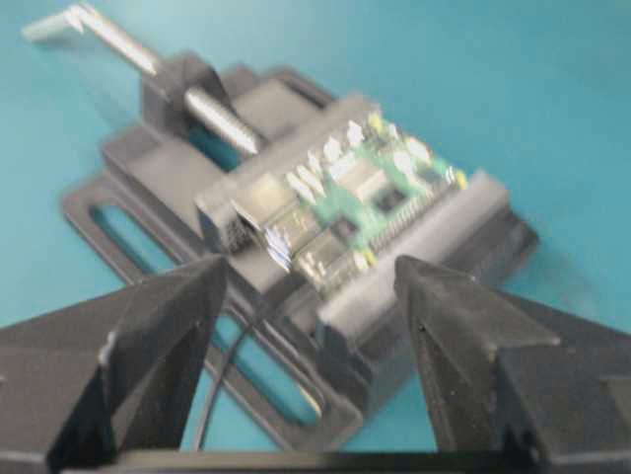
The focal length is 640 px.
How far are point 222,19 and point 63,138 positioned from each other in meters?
0.144

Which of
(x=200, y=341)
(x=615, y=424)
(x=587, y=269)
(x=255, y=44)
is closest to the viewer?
(x=615, y=424)

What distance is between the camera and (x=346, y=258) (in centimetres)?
23.9

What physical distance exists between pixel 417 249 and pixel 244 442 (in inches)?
4.23

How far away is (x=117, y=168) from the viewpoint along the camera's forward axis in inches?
12.99

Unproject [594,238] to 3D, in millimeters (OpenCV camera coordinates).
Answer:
(145, -4, 331)

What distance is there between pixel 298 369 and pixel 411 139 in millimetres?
114

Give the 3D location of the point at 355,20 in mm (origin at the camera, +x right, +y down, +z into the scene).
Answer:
(30, -156, 445)

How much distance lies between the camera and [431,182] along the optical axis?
0.909 feet

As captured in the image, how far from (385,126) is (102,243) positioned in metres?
0.150

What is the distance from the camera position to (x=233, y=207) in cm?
26.9

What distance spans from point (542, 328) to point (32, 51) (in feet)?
1.390

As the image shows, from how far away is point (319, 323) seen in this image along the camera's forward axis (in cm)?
24.2

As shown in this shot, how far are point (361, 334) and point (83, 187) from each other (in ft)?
0.607

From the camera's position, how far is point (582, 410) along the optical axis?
0.231ft

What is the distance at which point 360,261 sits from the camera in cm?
25.2

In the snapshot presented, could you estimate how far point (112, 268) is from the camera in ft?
1.022

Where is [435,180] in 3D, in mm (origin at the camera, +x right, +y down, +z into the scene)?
(53, -28, 278)

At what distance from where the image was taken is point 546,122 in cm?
38.2

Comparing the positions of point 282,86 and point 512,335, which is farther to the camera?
point 282,86

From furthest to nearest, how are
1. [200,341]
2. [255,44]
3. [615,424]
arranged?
[255,44] > [200,341] > [615,424]

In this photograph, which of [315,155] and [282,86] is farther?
[282,86]

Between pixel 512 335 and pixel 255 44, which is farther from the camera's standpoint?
pixel 255 44
